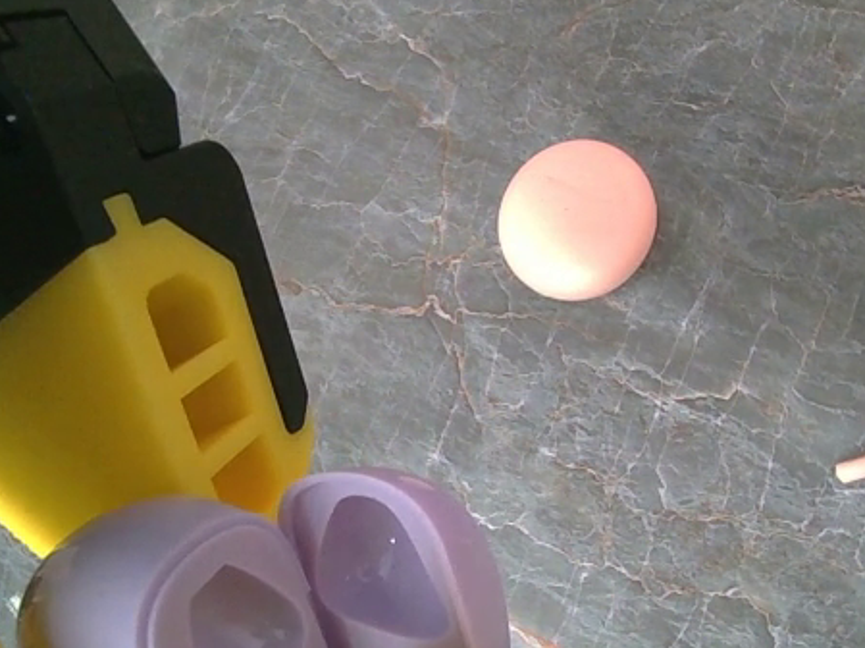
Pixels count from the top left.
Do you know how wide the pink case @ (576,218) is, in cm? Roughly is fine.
About 5 cm across.
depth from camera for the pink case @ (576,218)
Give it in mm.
It's about 225 mm away.
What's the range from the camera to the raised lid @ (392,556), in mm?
82 mm.
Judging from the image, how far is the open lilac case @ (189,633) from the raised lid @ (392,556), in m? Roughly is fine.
approx 0.02 m
